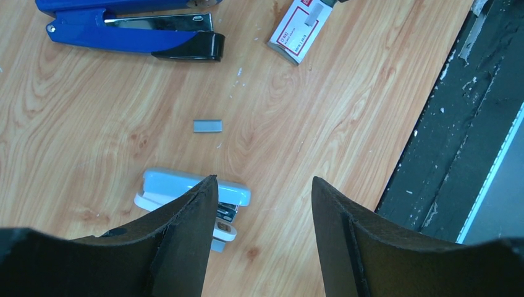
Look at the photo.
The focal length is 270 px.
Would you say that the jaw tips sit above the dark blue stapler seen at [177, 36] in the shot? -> No.
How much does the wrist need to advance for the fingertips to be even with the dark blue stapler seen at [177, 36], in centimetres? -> 15.0 cm forward.
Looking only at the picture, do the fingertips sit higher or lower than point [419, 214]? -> In the picture, the fingertips appear higher than point [419, 214].
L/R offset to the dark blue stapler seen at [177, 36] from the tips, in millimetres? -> Probably 79 mm to the left.
